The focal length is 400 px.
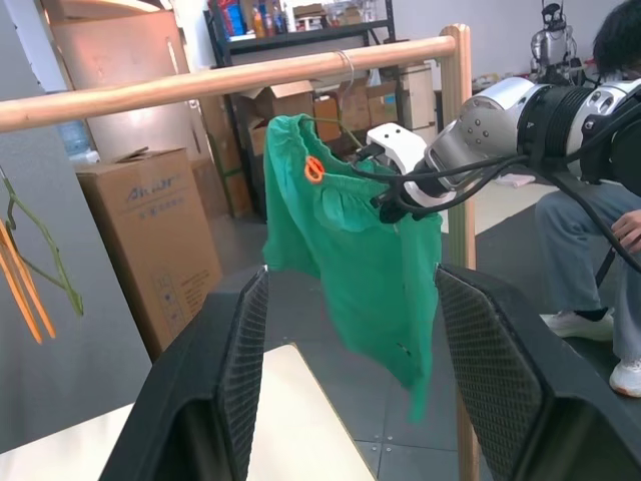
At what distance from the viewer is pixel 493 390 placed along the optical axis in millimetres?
74

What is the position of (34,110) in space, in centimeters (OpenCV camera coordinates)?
(-26.6, -12.2, 36.2)

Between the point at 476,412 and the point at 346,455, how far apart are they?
0.325m

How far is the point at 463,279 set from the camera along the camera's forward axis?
89 millimetres

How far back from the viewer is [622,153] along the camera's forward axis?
0.844 ft

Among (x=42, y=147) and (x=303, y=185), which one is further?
(x=42, y=147)

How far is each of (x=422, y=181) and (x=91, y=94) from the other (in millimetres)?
330

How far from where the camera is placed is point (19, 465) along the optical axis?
1.374 feet

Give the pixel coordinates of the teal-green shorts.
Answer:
[350,270]

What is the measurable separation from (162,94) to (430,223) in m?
0.311

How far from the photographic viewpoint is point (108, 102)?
0.388 meters

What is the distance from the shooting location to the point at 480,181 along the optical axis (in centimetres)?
33.8

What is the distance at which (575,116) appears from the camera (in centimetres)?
27.4

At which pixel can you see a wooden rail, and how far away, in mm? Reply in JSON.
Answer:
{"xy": [220, 85], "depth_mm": 424}

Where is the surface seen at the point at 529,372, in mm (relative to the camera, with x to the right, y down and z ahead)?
(33, 21, 62)

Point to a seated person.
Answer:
(601, 199)

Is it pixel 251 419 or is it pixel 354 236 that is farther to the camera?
pixel 354 236

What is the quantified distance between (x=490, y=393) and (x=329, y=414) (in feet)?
1.232

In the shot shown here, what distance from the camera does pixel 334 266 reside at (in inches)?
20.78

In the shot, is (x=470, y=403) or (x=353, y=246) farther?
(x=353, y=246)
